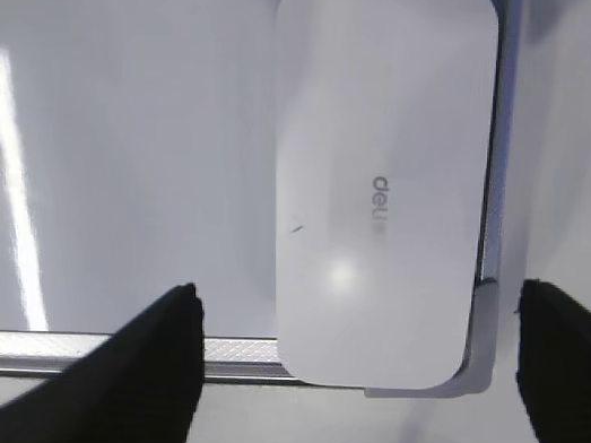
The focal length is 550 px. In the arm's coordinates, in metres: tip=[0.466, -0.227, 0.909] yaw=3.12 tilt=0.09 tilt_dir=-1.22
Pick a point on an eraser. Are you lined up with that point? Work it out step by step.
Eraser: pixel (384, 177)
Where the gripper would land: (360, 236)
Gap right in the picture ~ 0.007 m
Gap up in the picture ~ 0.018 m
Picture right, in the arm's axes = (cos(yaw), sin(yaw)) = (cos(3.12), sin(3.12)) = (-1.000, 0.022)
Picture up, in the arm's axes = (-sin(yaw), cos(yaw)) = (-0.022, -1.000)
Move = gap right * picture right + gap up * picture up = 0.007 * (-1.000, 0.022) + 0.018 * (-0.022, -1.000) = (-0.007, -0.018) m
Goal = tip + move = (0.466, -0.227) + (-0.007, -0.018) = (0.459, -0.245) m
Distance to move = sqrt((-0.007)**2 + (-0.018)**2) = 0.019 m
Lined up (within 0.02 m)? 0.019 < 0.02, so yes
